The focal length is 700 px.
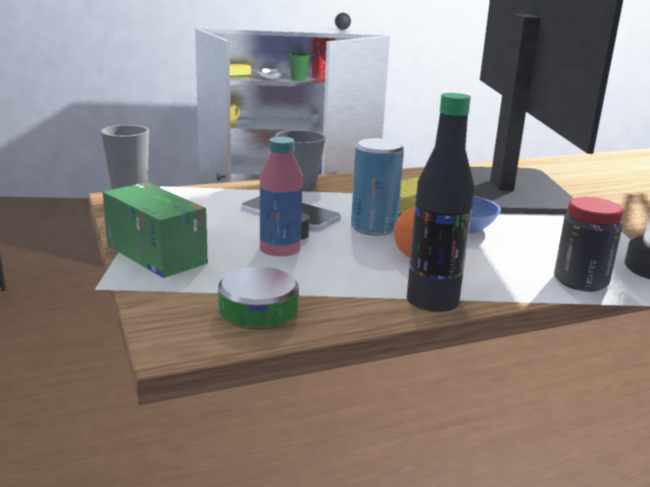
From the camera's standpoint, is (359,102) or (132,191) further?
(359,102)

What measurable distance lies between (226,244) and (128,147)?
0.675ft

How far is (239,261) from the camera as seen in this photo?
0.866 meters

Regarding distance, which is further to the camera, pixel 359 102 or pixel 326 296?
pixel 359 102

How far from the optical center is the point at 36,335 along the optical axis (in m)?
2.375

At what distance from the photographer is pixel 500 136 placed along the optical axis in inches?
44.75

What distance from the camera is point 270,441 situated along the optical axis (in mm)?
1920

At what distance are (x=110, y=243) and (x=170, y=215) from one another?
0.426ft

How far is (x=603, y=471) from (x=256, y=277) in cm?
149.2

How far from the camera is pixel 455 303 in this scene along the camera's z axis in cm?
77.2

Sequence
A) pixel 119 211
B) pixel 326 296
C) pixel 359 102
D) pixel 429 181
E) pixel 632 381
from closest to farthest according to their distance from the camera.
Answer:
pixel 429 181 → pixel 326 296 → pixel 119 211 → pixel 632 381 → pixel 359 102

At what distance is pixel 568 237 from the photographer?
2.677 ft

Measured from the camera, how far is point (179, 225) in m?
0.807

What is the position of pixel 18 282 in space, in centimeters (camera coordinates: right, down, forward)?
(-119.9, 15.1, 273.4)

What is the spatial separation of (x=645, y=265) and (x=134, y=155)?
0.689m

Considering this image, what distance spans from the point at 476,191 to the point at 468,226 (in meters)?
0.404

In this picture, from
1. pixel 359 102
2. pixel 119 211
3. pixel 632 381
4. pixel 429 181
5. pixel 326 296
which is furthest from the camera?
pixel 359 102

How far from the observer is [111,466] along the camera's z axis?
5.914ft

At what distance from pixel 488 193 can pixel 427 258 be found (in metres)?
0.417

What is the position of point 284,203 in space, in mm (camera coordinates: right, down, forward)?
(-49, -49, 858)

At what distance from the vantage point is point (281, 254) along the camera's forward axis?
884 mm

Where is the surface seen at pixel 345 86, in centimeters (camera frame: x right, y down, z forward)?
(7.5, -56.9, 253.0)

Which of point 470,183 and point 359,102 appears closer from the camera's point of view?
point 470,183
